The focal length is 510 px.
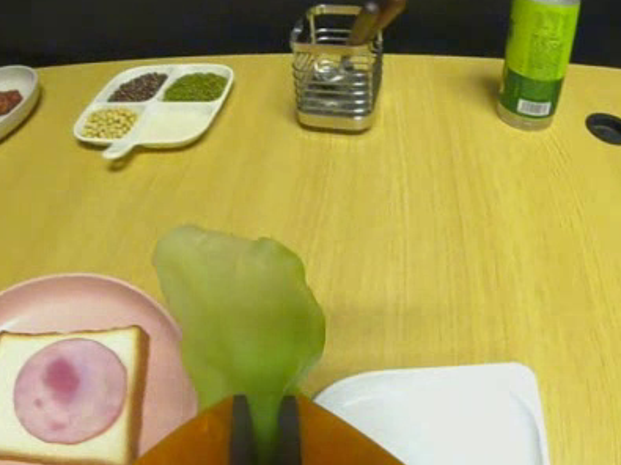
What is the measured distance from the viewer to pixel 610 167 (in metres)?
0.43

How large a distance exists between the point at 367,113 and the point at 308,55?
8.3cm

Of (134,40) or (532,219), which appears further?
(134,40)

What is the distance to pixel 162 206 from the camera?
42.7cm

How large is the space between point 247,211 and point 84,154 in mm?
216

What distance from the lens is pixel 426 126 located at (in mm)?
492

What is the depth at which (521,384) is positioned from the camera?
281 millimetres

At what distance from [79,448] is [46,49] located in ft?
2.30

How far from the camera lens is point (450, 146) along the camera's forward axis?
46.5 cm

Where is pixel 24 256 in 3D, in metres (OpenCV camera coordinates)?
(-0.242, 0.027, 0.391)

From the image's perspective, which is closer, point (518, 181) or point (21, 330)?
point (21, 330)

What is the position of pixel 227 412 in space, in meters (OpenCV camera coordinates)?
(-0.023, 0.059, 0.137)

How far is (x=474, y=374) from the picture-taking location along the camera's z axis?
28.9 cm

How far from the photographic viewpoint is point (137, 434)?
10.05 inches

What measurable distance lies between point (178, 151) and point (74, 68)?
0.35 meters

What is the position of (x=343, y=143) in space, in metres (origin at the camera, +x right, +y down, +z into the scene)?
(0.032, -0.095, 0.479)

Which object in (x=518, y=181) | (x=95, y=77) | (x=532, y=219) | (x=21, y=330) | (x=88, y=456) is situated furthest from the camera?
(x=95, y=77)

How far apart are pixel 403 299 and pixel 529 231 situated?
4.91 inches

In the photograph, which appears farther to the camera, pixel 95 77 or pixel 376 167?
pixel 95 77

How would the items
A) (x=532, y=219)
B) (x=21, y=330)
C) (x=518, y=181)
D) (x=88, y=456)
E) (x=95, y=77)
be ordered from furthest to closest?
(x=95, y=77) > (x=518, y=181) > (x=532, y=219) > (x=21, y=330) > (x=88, y=456)

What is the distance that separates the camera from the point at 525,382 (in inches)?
11.08

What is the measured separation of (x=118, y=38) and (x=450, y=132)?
1.650 ft

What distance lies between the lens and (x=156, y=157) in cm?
48.2
